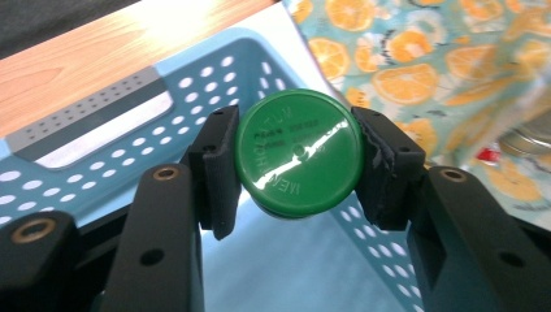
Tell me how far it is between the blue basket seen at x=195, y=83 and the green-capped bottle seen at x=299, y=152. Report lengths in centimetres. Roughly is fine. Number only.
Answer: 12
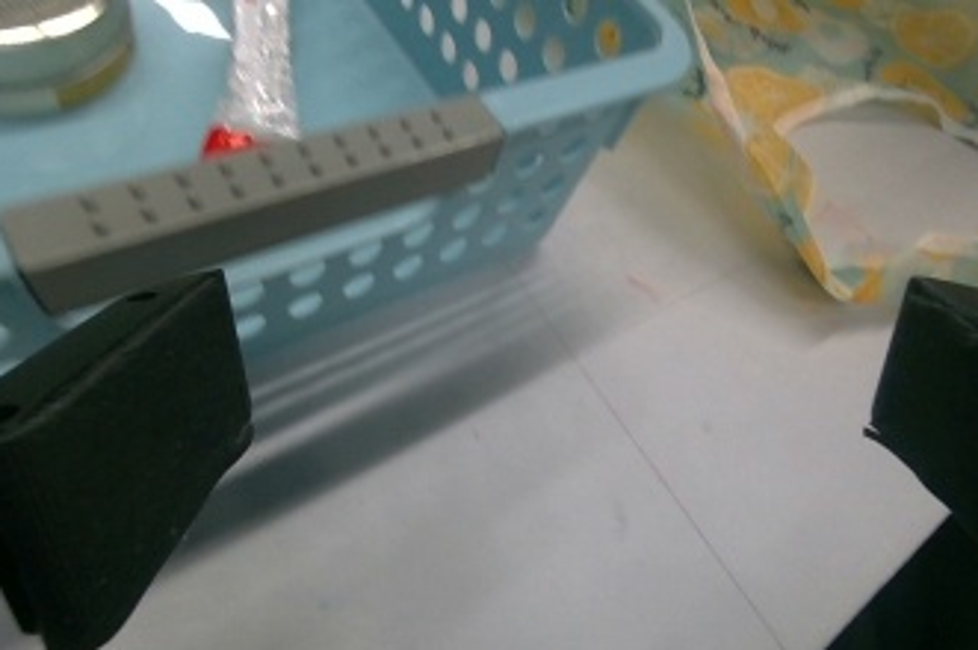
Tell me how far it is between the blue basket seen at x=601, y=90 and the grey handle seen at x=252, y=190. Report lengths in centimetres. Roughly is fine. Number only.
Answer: 8
